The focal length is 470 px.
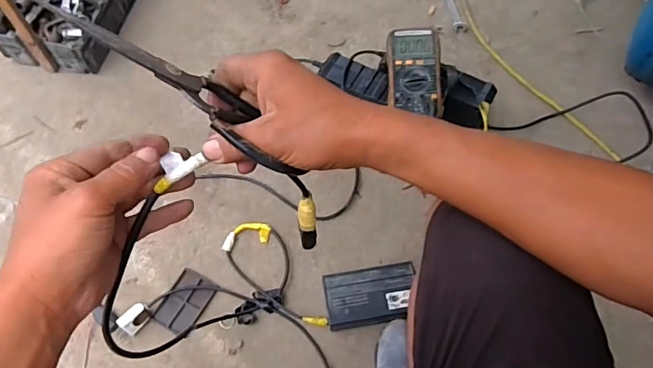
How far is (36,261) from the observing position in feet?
0.862

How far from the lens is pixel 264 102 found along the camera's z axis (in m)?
0.322

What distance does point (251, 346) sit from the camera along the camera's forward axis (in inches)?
27.85

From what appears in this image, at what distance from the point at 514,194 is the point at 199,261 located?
58.3 centimetres

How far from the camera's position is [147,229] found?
0.354 meters

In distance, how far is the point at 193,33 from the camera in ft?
3.139

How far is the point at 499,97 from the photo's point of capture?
2.807ft

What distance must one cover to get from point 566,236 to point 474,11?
0.767 metres

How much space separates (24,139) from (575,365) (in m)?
0.910

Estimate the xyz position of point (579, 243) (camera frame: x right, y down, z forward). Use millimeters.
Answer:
(154, 36, 285)

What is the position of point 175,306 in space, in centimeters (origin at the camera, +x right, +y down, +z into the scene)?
(-23.5, 19.0, 72.6)

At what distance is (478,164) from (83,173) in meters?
0.260

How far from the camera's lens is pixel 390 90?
749 mm

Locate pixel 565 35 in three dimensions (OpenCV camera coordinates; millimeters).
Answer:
(460, -286, 900)

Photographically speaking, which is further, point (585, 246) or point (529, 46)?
point (529, 46)

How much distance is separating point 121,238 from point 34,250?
79 millimetres

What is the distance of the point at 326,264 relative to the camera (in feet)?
2.512

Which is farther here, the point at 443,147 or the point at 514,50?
the point at 514,50

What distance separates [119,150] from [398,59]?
1.743 ft

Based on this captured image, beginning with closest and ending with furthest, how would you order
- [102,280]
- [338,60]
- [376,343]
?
[102,280]
[376,343]
[338,60]

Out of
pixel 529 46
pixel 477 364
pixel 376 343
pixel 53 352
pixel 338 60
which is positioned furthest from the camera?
pixel 529 46

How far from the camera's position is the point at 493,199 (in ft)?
0.984

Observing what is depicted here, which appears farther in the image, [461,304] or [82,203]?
[461,304]
